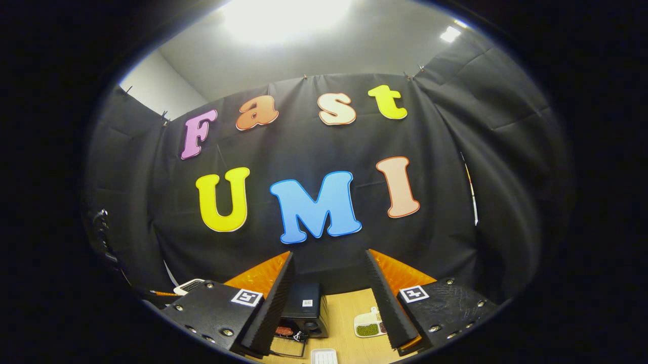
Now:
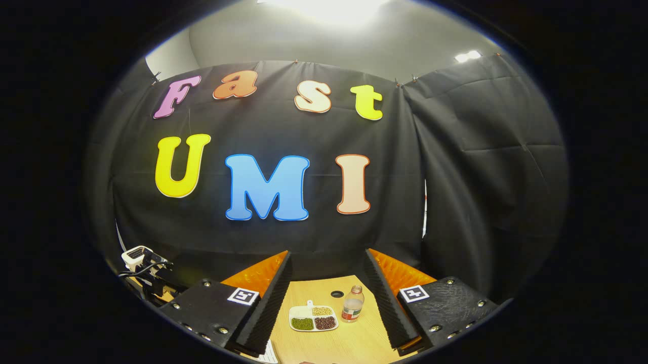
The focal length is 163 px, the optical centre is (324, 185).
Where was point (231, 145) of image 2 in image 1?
[271, 173]
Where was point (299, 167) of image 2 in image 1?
[344, 182]
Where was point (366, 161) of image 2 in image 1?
[406, 161]
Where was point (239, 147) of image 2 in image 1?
[280, 173]
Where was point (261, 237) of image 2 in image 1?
[319, 255]
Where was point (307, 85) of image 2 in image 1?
[326, 99]
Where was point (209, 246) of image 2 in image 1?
hidden
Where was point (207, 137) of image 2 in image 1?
[246, 170]
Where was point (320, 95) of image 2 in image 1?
[342, 106]
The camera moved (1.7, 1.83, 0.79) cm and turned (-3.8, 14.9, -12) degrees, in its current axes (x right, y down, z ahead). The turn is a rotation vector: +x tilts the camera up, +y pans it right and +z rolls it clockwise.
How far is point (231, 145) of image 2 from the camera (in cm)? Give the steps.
Match in image 1: (271, 173)
Lens distortion: too large to triangulate
Estimated depth ≈ 54.8 cm
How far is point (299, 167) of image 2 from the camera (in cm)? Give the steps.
Match in image 1: (344, 182)
Lens distortion: small
Corrected for the turn = (344, 182) rotated by (3.8, -14.9, 12) degrees = (303, 171)
Disparity in x = 303 - 299 = 4 px, too small to triangulate
Estimated depth ≈ 62.3 cm
